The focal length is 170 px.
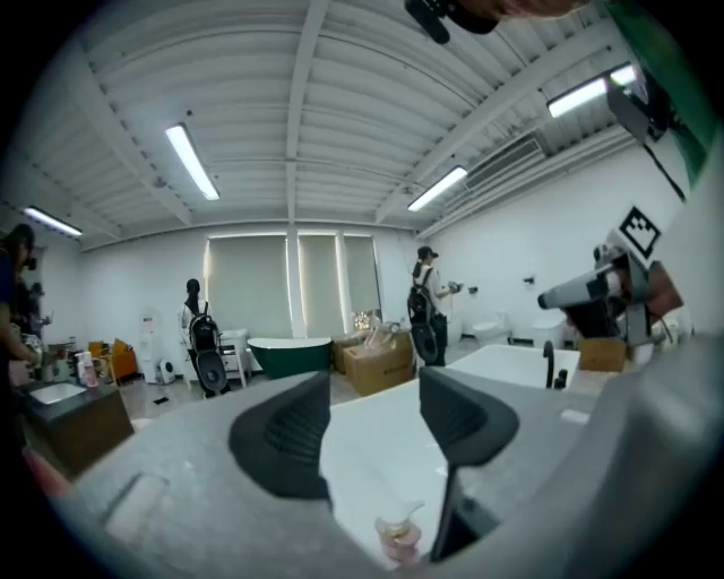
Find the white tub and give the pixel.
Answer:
(368, 452)

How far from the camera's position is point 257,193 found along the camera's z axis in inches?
85.58

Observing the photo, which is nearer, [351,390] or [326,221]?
[351,390]

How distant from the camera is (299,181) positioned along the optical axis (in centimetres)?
216.1

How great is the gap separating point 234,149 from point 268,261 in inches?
76.05

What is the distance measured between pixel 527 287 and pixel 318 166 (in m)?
3.668

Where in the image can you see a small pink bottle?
(396, 538)

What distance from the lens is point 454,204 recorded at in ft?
9.886

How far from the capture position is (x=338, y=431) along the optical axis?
662 mm

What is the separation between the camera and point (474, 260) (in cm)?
316.7

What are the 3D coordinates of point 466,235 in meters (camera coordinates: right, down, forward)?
(2.036, -1.067, 3.272)

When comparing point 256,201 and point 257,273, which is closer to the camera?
point 256,201

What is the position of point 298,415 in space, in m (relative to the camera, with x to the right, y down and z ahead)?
(-0.043, 0.076, 0.082)

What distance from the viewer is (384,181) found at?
2477mm

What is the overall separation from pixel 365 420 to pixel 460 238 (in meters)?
3.756

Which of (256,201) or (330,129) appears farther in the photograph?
(256,201)

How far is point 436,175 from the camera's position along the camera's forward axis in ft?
7.684

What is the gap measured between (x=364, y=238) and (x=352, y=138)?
223.3 centimetres

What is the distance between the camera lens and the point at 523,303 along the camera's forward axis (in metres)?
2.305
